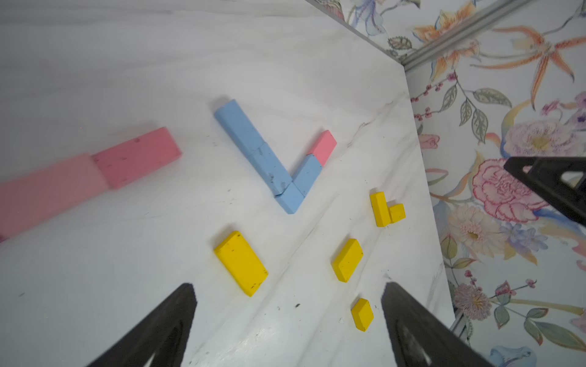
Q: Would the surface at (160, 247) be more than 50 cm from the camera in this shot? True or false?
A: false
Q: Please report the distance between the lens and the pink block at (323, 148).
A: about 32.8 cm
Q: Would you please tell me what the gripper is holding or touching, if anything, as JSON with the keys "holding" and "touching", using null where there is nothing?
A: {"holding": null, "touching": null}
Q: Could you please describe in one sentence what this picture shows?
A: Pink, blue and yellow blocks are spread out on a white, marble-patterned surface, with a colourful floral-patterned surface beside it and dark gripper parts at the edges of the view.
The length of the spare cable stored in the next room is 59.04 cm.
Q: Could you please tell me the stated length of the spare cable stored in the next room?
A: The spare cable's stated length is 59.04 cm.
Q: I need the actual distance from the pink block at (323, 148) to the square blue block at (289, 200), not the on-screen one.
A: about 10.9 cm
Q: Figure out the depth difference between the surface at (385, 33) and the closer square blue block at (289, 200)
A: about 31.9 cm
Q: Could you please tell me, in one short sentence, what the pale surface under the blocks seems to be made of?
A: It seems to be made of white marble or a marble-look material.
